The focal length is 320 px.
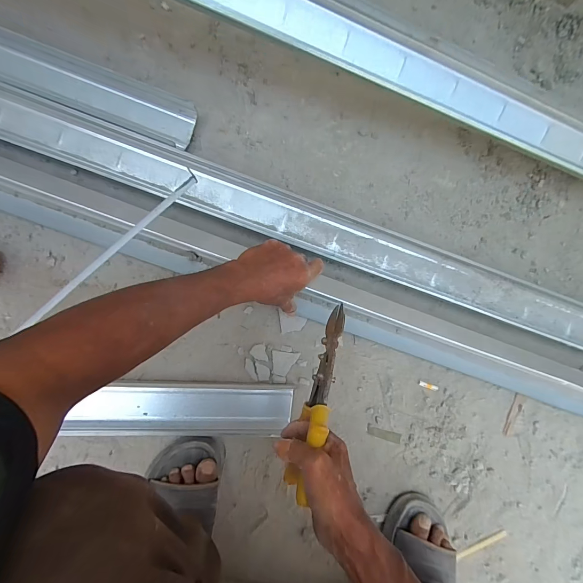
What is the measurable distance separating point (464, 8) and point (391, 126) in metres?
0.294

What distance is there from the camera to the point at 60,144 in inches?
19.19

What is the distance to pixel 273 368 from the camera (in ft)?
1.733

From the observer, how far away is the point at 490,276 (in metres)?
0.559

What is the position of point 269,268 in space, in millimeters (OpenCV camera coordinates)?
(-28, -30, 410)

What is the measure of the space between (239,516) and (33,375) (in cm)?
45.1

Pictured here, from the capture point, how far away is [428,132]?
1.937ft

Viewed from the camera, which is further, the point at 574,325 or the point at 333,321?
the point at 574,325

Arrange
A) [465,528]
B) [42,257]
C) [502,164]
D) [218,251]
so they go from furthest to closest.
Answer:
[502,164]
[465,528]
[42,257]
[218,251]

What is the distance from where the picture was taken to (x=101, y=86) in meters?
0.504

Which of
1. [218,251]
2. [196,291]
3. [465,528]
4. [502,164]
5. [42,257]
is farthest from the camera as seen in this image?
[502,164]

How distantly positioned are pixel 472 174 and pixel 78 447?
81.3cm

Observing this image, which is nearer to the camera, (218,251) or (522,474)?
(218,251)

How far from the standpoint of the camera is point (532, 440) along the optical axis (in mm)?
586

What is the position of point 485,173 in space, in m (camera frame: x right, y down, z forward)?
(0.366, -0.224, 0.608)

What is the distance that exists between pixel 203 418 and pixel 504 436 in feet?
1.732

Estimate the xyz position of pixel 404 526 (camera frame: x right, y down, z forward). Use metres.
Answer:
(0.182, 0.376, 0.515)

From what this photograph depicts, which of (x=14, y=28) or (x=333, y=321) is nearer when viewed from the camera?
(x=333, y=321)

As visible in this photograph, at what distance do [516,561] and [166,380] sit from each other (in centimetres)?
68.1

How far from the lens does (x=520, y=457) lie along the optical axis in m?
0.578

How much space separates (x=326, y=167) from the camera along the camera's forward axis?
56.2cm

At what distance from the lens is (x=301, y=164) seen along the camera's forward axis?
0.557 m

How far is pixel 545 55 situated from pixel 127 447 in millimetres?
1040
